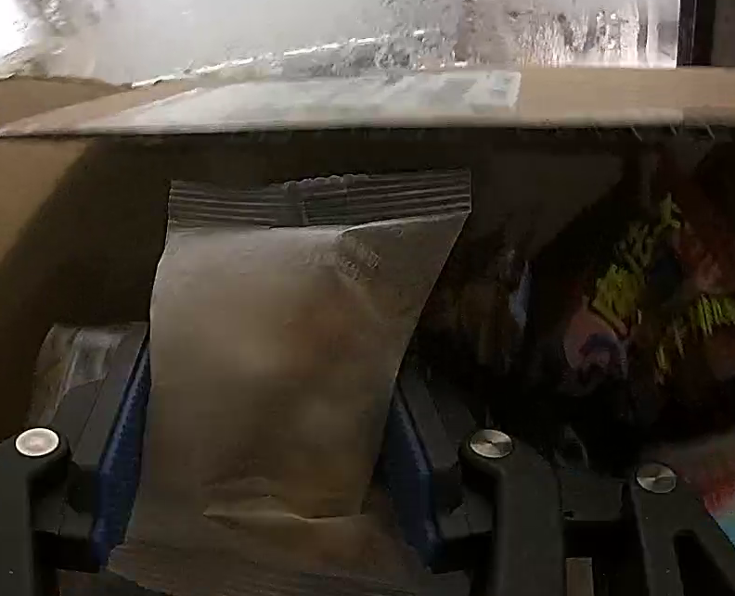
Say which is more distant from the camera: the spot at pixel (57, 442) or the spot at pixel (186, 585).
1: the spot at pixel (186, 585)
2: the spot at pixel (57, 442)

1

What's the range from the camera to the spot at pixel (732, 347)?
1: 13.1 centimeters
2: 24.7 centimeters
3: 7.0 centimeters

1

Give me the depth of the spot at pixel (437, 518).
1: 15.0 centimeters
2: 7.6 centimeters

2

